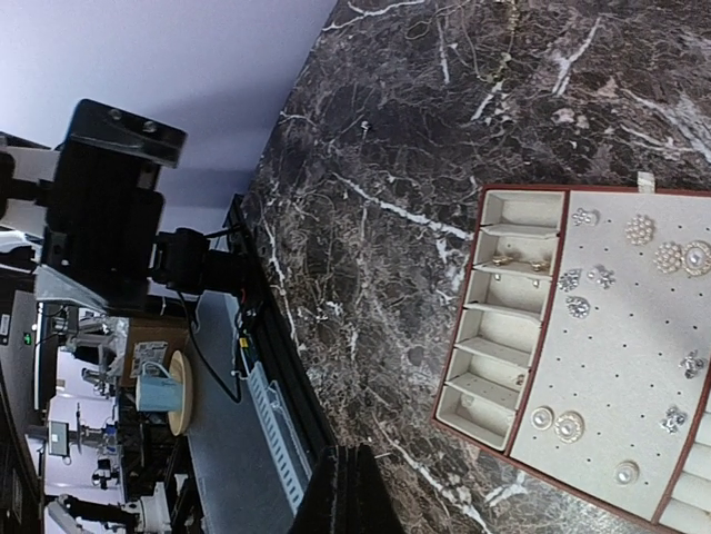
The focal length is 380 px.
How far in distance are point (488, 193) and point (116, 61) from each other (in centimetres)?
60.4

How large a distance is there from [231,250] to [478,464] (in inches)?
20.61

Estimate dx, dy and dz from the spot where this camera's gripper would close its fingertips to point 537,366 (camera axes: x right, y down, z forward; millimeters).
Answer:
(100, 0, 84)

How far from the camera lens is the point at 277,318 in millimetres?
480

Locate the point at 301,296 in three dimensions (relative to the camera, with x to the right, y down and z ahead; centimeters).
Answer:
(-5.0, 3.3, 43.5)

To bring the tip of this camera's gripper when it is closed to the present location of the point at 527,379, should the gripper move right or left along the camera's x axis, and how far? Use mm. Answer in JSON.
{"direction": "right", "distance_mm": 97}

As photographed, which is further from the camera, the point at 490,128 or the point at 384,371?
the point at 384,371

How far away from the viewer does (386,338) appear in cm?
31.0

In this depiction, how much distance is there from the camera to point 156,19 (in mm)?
470

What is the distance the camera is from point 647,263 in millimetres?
137

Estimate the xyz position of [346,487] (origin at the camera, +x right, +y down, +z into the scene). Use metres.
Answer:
(0.000, 0.047, 0.072)

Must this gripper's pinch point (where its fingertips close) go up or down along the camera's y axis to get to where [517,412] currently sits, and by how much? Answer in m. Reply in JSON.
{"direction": "down", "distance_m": 0.026}

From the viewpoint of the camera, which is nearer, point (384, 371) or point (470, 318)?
point (470, 318)

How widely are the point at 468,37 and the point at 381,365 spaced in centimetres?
29.6

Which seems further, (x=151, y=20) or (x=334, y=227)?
(x=151, y=20)

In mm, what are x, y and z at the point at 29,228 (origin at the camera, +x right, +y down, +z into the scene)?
(-184, -23, 168)

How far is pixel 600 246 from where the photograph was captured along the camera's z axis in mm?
159

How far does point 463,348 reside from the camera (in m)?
0.220

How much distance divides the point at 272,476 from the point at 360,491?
0.418 metres

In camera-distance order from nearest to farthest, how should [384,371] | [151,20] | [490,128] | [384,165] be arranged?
[490,128] < [384,371] < [384,165] < [151,20]

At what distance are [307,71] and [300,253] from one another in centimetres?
31.4

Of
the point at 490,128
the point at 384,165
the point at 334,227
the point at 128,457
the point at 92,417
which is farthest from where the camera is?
the point at 92,417

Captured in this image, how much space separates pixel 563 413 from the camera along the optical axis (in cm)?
15.9

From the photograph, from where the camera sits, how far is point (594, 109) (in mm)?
186

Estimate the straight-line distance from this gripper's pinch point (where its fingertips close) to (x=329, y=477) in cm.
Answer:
2.1

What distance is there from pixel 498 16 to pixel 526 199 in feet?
0.588

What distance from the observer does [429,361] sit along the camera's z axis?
0.267 m
